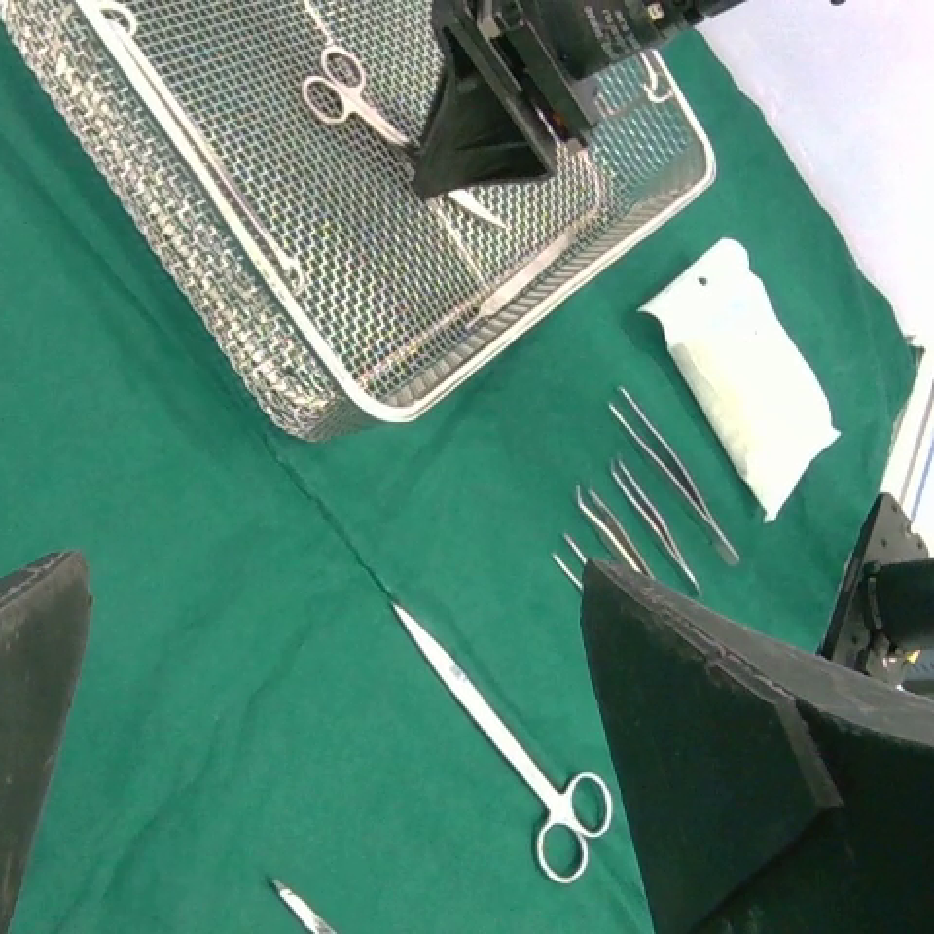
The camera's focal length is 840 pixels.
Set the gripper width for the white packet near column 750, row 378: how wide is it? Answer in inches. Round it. 3 in
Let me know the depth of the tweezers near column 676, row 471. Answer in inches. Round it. 21 in
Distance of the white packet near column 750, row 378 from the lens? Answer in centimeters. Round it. 54 cm
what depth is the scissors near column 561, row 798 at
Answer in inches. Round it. 16 in
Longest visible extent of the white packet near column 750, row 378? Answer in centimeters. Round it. 16 cm
